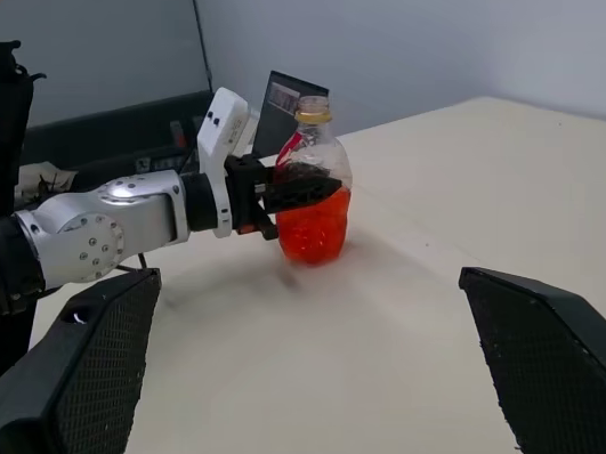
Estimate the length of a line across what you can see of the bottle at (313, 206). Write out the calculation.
Actual size ≈ 15.2 cm
Edge pixels: (313, 97), (313, 265)
Apparent size = 265 - 97 = 168 px
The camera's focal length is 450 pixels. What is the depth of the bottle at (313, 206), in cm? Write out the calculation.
Distance from the camera = focal length · actual size / apparent size = 450 · 15.2 / 168 = 40.7 cm
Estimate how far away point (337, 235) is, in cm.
42.1
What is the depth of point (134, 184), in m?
0.342
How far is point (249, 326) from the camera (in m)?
0.370
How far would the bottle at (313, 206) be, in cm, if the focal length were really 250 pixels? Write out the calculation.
Distance from the camera = focal length · actual size / apparent size = 250 · 15.2 / 168 = 22.6 cm
